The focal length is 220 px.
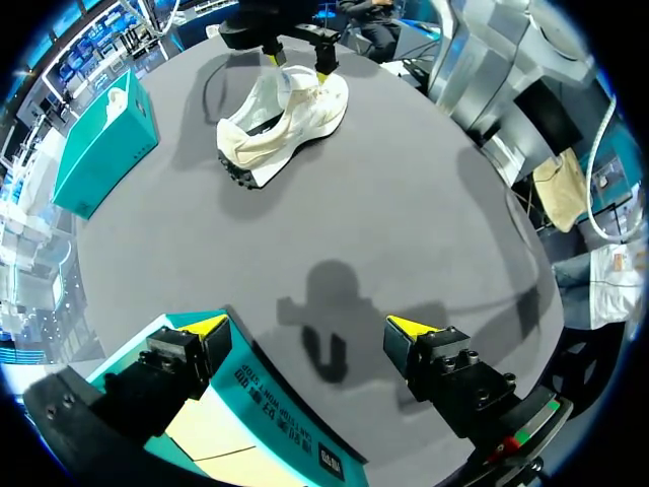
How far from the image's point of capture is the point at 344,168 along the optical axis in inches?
13.33

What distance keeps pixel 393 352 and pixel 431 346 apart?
0.033 meters

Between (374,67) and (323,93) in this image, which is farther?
(374,67)

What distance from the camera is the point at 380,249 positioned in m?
0.307

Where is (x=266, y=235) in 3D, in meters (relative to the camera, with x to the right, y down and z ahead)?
(-0.076, -0.010, 0.309)

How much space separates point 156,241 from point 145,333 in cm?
22.2

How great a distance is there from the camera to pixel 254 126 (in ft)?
0.958

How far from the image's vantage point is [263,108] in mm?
284

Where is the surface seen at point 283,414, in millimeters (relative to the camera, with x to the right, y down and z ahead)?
(-41, 204, 193)

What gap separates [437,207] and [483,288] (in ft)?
0.560

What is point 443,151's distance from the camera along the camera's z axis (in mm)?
357

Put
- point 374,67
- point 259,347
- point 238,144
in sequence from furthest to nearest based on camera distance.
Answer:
point 374,67 > point 259,347 > point 238,144

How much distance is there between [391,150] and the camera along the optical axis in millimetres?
351

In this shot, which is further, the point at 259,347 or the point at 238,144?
the point at 259,347

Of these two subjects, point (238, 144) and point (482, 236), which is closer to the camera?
point (238, 144)

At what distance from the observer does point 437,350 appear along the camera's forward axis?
64 millimetres

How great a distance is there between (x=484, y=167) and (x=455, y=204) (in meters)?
0.159

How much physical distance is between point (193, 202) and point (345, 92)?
0.339 m

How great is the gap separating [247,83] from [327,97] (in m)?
0.257

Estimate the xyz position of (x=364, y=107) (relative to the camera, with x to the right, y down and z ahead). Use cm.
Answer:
(9.7, -28.5, 37.8)

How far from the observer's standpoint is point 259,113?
0.285 m

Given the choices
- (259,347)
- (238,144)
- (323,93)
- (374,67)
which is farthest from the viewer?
(374,67)

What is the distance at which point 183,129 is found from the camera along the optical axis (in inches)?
14.40
